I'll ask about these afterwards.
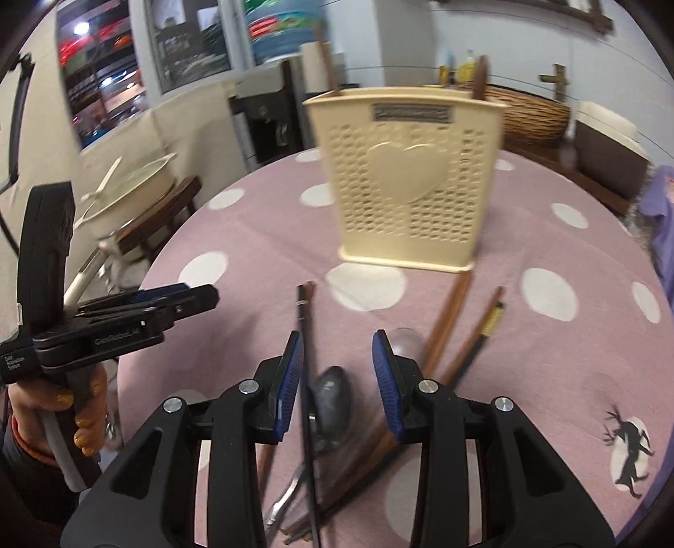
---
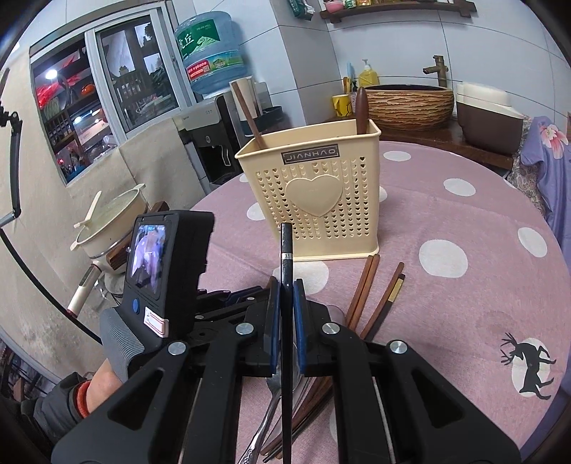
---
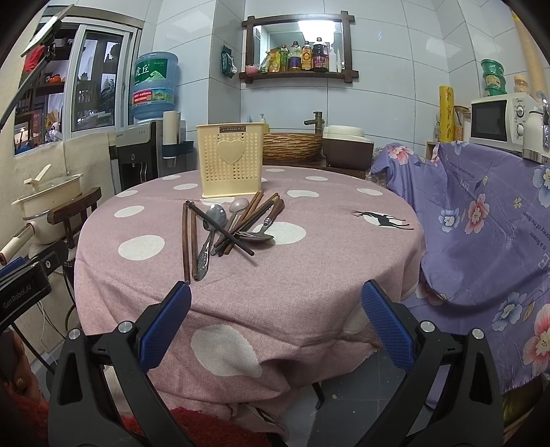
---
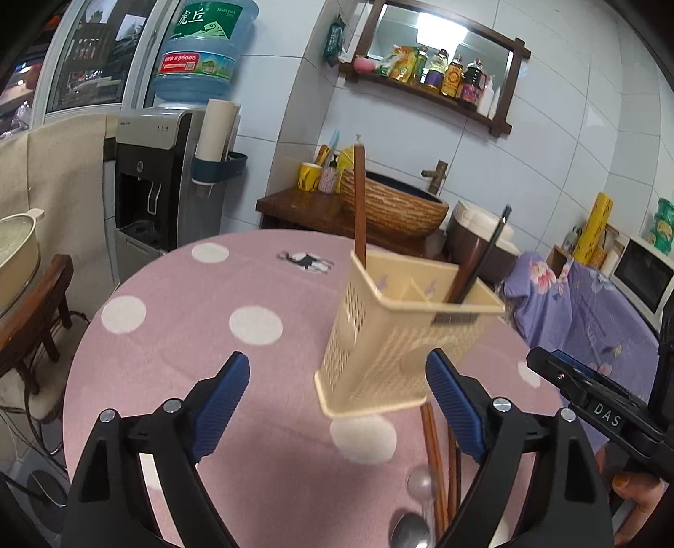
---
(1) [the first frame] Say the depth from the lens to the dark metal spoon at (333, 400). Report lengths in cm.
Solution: 14.0
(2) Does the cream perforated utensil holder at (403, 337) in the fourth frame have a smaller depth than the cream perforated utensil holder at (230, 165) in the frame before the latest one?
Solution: yes
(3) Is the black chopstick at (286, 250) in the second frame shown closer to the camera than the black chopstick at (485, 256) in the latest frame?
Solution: yes
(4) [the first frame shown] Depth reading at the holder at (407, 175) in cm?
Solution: 17.4
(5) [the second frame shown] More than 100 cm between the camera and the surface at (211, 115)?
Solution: no
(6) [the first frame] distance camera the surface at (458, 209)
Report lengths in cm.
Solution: 18.4
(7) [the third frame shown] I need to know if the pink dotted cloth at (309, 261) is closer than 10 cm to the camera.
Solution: no
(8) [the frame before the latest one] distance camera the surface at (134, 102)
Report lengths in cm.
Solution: 78.7
